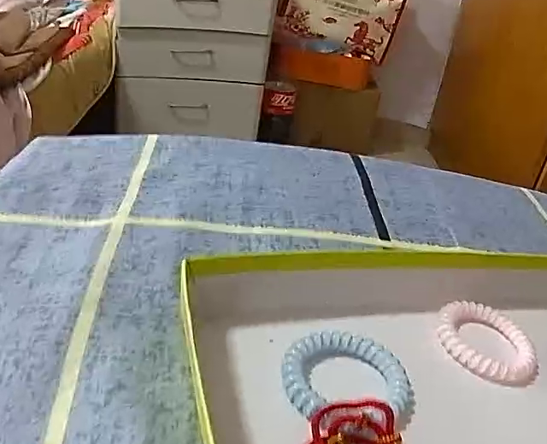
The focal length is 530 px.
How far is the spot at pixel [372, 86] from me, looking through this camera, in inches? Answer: 64.5 inches.
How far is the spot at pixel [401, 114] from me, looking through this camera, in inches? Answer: 72.6 inches.
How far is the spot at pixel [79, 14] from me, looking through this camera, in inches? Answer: 50.1 inches.
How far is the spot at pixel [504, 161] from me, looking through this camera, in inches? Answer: 48.5 inches.
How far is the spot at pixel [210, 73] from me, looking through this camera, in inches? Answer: 51.6 inches.
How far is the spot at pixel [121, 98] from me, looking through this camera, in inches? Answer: 52.2 inches.
